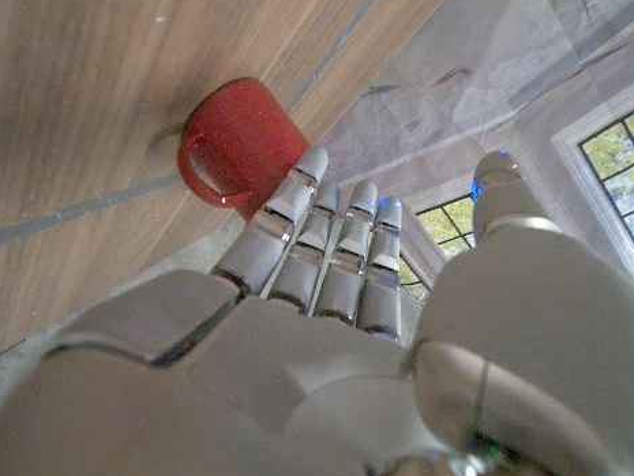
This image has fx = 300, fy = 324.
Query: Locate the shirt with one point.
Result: No shirt in this image.
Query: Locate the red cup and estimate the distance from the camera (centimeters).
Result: (x=235, y=149), 21.9 cm
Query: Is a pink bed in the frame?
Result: No.
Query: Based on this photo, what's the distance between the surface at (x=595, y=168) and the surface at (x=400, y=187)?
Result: ~31.2 cm.
